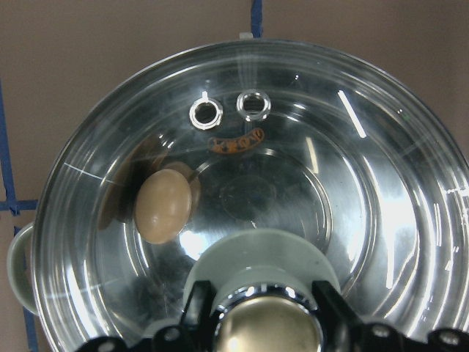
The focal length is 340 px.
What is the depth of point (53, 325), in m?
0.185
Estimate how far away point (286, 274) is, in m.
0.143
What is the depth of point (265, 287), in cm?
13.0
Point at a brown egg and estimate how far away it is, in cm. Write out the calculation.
Location: (163, 202)
Edges: (157, 244), (168, 169)
Apparent span = sqrt((168 - 157)^2 + (244 - 169)^2) = 76 px
Physical span: about 5.6 cm
Depth = focal length * physical span / apparent span = 340 * 5.6 / 76 = 25.1 cm
